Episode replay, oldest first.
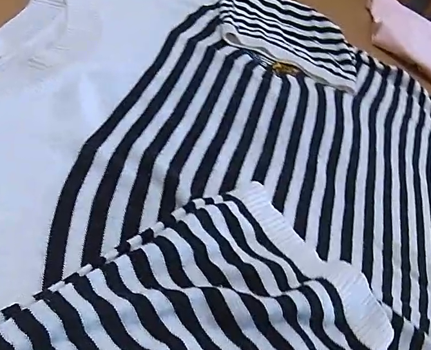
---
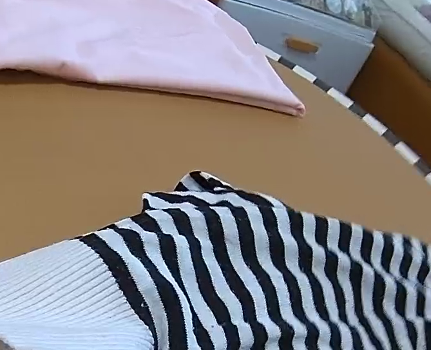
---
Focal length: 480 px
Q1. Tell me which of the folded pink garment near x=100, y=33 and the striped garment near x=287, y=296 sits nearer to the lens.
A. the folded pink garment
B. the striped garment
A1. B

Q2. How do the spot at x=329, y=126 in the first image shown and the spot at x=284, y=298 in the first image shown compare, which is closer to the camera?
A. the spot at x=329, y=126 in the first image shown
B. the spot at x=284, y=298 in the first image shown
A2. B

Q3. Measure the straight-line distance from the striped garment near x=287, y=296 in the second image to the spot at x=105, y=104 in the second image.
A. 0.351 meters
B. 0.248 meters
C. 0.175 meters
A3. C

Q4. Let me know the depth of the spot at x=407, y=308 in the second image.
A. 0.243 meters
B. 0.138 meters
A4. A

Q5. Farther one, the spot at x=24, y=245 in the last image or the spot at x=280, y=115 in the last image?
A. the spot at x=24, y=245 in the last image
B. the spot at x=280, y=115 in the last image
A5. B

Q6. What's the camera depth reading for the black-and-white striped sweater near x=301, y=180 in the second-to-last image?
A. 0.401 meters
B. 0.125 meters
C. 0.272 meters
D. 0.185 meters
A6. C

